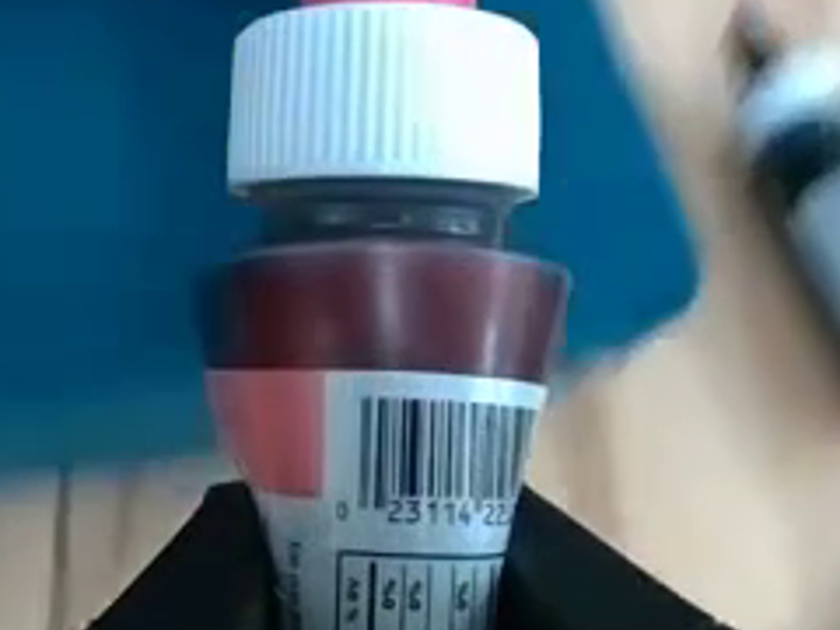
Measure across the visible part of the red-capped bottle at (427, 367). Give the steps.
Real span ≈ 2.7 cm
Endpoints: (211, 367), (547, 367)
Apparent span = 547 - 211 = 336 px
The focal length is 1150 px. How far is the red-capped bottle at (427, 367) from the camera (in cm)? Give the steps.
Depth = focal length · real span / apparent span = 1150 · 2.7 / 336 = 9.2 cm
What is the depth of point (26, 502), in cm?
24.0
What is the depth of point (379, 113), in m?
0.086
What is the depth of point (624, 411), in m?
0.282
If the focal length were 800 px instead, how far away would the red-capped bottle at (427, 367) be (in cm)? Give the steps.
Depth = focal length · real span / apparent span = 800 · 2.7 / 336 = 6.4 cm
